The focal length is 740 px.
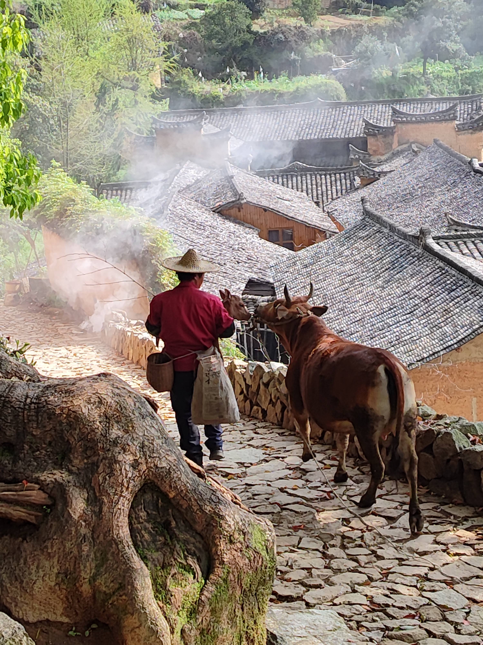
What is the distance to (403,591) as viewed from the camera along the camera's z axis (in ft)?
15.3

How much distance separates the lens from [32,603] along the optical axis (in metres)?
3.01

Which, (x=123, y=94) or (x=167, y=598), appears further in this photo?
(x=123, y=94)

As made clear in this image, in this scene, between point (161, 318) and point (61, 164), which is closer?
point (161, 318)

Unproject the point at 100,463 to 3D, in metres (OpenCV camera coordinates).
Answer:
(-0.61, 0.61, 3.20)

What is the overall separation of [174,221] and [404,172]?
12092 millimetres

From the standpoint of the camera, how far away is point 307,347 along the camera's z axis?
6613mm

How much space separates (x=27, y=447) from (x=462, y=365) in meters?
10.7

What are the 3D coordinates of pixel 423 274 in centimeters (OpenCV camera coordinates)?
(388, -101, 1579)

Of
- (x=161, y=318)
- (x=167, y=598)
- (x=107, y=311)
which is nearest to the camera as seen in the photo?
(x=167, y=598)

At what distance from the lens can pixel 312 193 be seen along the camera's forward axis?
36.6 metres

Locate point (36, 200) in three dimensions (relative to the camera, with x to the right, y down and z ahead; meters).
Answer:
(-1.94, -1.15, 7.03)

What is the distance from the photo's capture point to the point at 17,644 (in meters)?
2.54

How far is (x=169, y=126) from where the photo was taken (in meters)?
37.0

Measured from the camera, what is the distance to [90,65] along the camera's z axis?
132ft

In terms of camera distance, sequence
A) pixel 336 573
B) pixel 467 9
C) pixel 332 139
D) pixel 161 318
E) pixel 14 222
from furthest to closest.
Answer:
pixel 467 9
pixel 332 139
pixel 14 222
pixel 161 318
pixel 336 573

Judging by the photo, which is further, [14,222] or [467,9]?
[467,9]

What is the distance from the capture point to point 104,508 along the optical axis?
3.11 m

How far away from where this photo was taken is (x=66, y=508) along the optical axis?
309cm

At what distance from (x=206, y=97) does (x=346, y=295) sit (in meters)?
38.3

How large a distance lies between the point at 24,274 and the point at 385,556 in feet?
76.0

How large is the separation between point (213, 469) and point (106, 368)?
20.4 ft

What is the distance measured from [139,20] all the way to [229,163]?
16.7m
